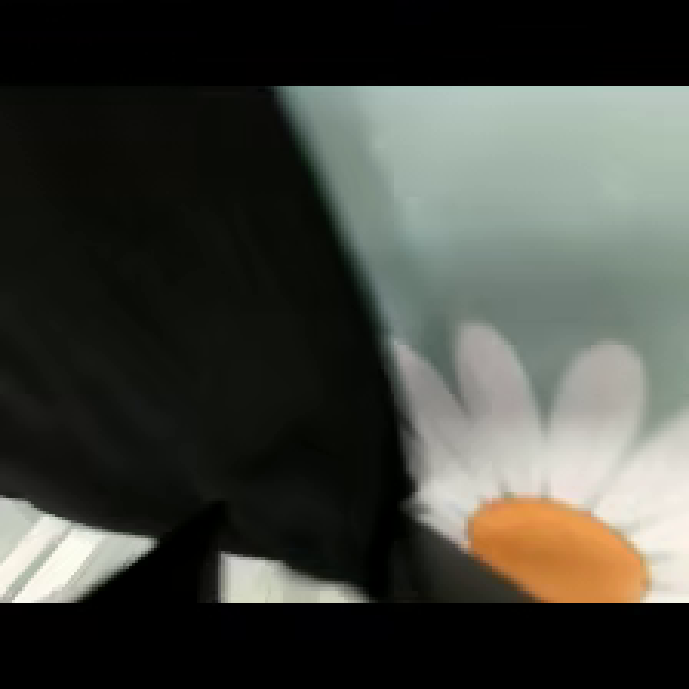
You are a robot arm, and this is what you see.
<question>Tell me which of point (536, 462) and point (589, 262) is more distant from the lens. Answer in JSON.</question>
<answer>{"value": "point (536, 462)"}</answer>
<question>Judging from the image, how far is point (484, 429) from point (589, 262) (centimetres)? Round it. Answer in JSON.</question>
<answer>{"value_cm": 5}</answer>
<question>Between point (309, 210) and point (401, 253), what's the distance (centimetres)? Round it. Answer in JSON.</question>
<answer>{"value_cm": 2}</answer>
